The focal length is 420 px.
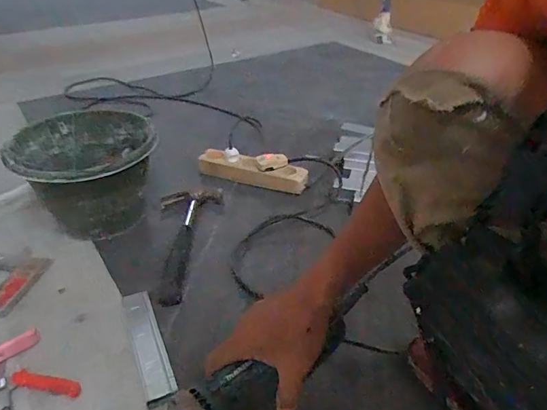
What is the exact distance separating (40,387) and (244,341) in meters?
0.294

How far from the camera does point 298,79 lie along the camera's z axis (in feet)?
5.013

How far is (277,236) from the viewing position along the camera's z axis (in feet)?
2.539

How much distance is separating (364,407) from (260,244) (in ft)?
1.121

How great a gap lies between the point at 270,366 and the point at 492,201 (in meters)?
0.257

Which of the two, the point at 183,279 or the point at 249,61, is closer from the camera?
the point at 183,279

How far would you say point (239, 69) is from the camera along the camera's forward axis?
61.11 inches

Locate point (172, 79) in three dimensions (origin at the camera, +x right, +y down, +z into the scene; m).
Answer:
(-0.363, -0.450, 1.499)

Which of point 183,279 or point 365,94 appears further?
point 365,94

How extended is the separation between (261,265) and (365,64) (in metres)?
1.233

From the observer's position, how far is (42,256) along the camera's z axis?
0.701 metres

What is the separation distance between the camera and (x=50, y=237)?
29.01 inches

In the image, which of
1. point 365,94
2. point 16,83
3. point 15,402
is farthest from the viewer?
point 365,94

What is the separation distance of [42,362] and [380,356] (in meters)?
0.440

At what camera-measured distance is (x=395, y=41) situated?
188.7 cm

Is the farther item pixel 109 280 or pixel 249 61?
pixel 249 61

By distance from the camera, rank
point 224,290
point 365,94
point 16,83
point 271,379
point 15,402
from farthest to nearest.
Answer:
point 365,94 → point 16,83 → point 224,290 → point 15,402 → point 271,379

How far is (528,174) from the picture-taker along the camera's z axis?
23.6 cm

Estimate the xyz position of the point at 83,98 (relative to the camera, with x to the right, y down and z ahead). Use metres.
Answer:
(-0.560, -0.314, 1.235)

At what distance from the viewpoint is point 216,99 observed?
1.315 m

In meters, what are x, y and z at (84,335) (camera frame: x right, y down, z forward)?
(-0.265, 0.184, 0.580)

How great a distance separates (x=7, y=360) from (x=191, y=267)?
0.288 m

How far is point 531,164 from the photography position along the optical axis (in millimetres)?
235
